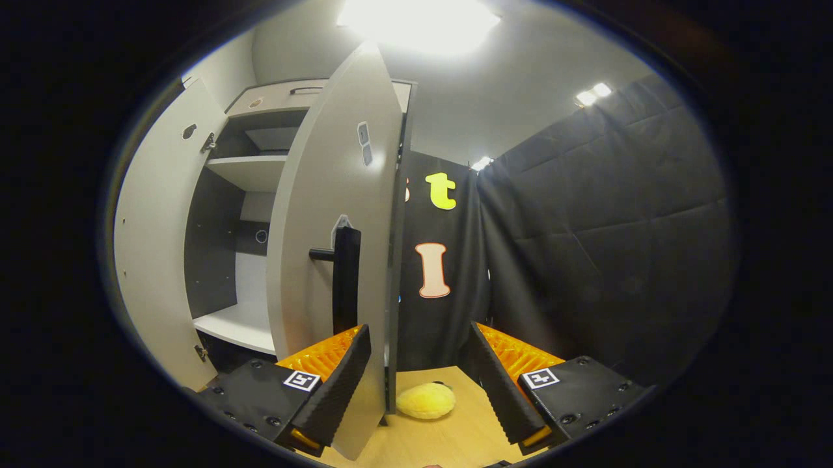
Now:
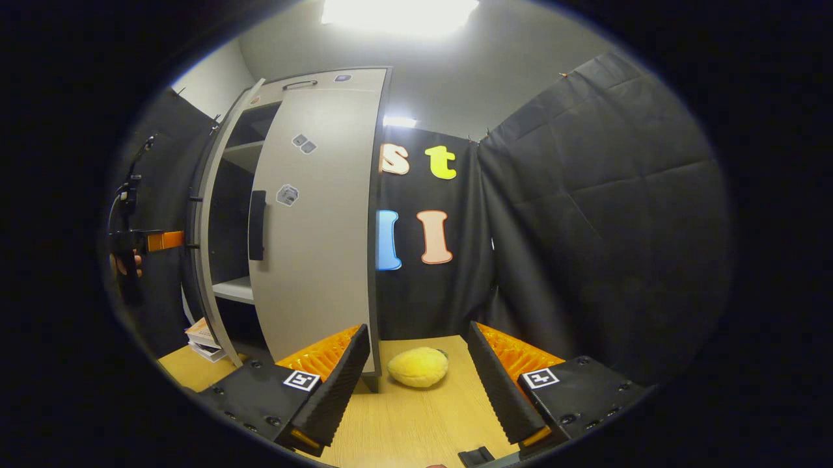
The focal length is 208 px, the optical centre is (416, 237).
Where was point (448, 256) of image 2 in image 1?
[445, 290]
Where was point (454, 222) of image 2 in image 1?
[452, 256]
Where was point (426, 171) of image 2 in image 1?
[426, 200]
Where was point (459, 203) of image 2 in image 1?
[458, 236]
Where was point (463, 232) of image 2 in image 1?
[460, 266]
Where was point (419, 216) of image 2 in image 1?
[418, 248]
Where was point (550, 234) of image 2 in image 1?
[551, 272]
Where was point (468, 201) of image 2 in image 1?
[466, 233]
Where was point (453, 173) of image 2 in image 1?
[452, 203]
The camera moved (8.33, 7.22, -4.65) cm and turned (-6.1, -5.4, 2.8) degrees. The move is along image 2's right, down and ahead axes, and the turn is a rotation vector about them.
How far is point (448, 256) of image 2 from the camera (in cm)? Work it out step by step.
Same point in image 1: (445, 290)
Lens distortion: too large to triangulate
Depth ≈ 103.2 cm
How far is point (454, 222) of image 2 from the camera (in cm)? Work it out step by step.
Same point in image 1: (452, 256)
Lens distortion: small
Corrected for the turn = (452, 256) rotated by (6.1, 5.4, -2.8) degrees = (473, 232)
Disparity in x = 473 - 454 = 19 px
Pixels from centre = 473 - 416 = 57 px
Depth = (focal length × move right - pixels from centre × move ahead) / disparity = (208 × 8.33 - 57 × (-4.65)) / 19 = (1732.64 - (-265.05)) / 19 = 1997.69 / 19 = 105.1 cm
